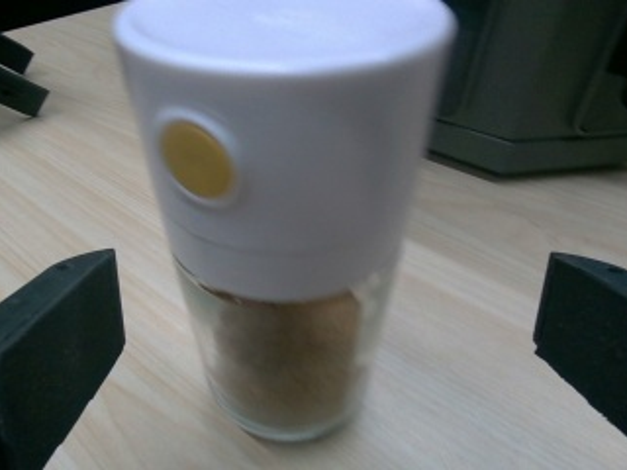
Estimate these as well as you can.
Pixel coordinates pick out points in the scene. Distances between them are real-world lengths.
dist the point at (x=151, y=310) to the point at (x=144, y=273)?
approximately 1.4cm

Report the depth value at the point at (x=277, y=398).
approximately 7.1cm

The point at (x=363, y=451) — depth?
approximately 8.0cm

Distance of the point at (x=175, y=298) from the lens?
approximately 10.6cm

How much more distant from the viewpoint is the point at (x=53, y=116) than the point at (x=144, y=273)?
approximately 6.6cm

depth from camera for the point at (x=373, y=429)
approximately 8.4cm

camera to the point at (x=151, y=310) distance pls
approximately 10.3cm

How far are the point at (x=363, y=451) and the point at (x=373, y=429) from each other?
approximately 0.5cm

